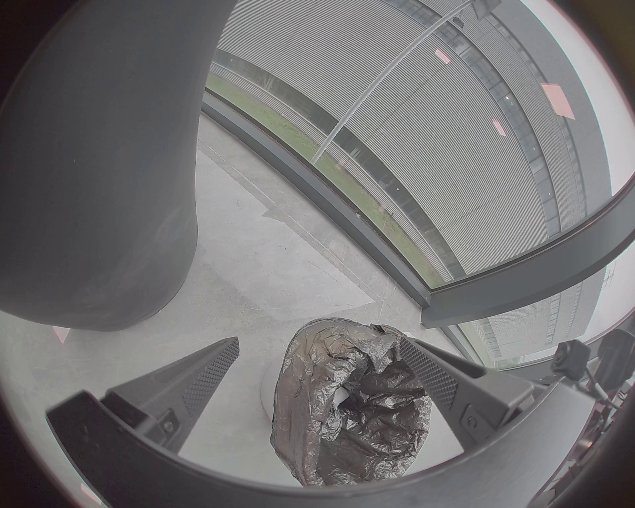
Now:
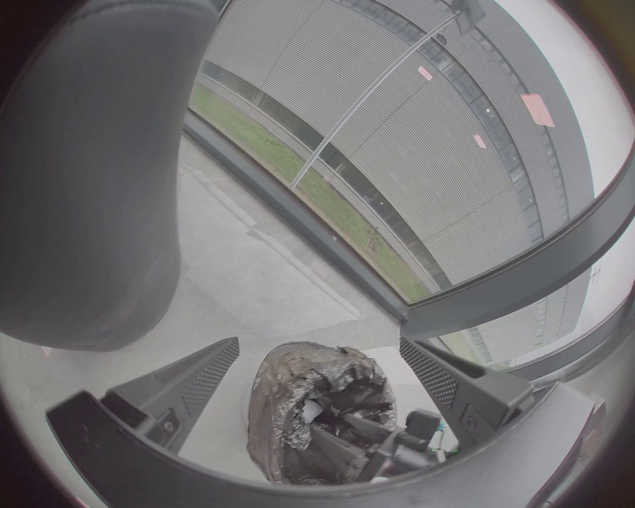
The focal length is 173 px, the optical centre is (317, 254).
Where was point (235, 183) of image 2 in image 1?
[254, 157]
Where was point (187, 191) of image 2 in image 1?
[203, 164]
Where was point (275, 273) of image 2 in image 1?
[298, 249]
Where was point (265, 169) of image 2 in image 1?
[285, 143]
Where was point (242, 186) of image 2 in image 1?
[262, 160]
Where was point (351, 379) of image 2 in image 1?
[390, 361]
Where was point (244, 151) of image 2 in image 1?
[263, 125]
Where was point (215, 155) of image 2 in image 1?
[232, 130]
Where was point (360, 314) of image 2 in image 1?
[383, 296]
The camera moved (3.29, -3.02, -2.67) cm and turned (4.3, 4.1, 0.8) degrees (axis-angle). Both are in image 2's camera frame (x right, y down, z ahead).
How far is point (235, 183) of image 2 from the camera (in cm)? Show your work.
Same point in image 1: (254, 157)
Lens distortion: too large to triangulate
Depth by eye ≈ 50.1 cm
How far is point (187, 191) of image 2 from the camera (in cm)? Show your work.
Same point in image 1: (203, 164)
Lens distortion: too large to triangulate
Depth by eye ≈ 38.9 cm
